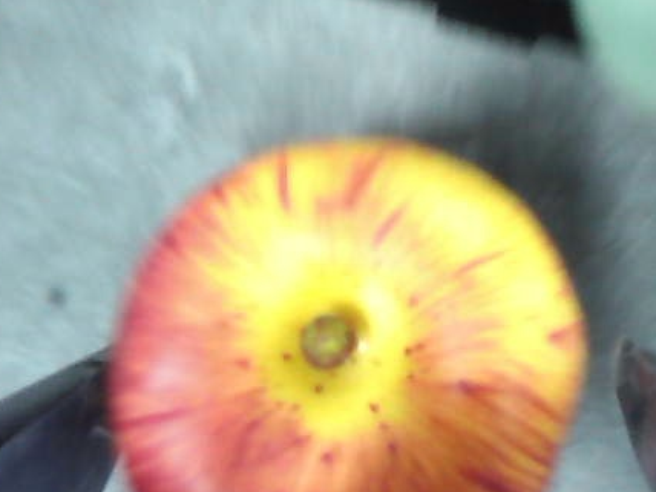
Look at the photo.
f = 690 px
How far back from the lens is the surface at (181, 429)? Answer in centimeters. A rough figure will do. 9 cm.
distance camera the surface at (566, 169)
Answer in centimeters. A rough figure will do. 15 cm.
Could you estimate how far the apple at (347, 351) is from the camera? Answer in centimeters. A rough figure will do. 9 cm.
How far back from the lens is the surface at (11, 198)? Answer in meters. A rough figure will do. 0.17 m.
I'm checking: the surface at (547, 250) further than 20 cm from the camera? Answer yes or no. No.
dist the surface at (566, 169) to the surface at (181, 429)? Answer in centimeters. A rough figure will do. 10 cm.
